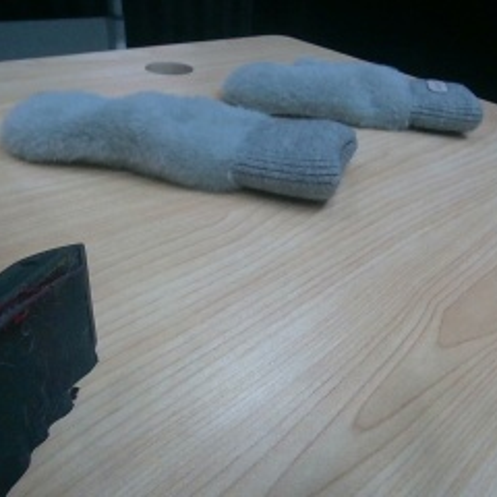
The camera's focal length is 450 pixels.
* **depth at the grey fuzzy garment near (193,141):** 10.7 in.
